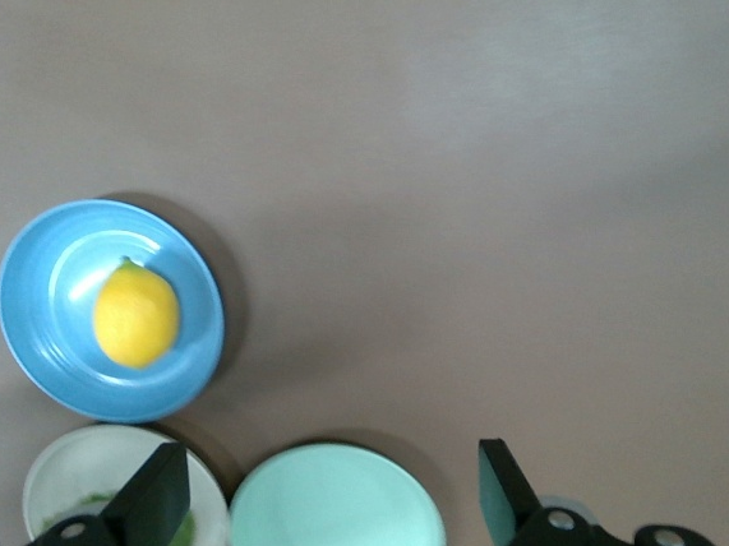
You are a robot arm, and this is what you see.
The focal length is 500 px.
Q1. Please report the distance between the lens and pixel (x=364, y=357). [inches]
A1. About 17.2 inches.

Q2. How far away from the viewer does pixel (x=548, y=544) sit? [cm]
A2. About 9.7 centimeters.

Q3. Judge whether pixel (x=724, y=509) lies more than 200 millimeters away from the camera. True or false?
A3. True.

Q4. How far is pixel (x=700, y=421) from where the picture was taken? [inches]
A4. About 17.0 inches.

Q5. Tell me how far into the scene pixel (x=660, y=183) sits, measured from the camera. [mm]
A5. About 386 millimeters.

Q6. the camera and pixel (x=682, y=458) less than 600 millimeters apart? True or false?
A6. True.

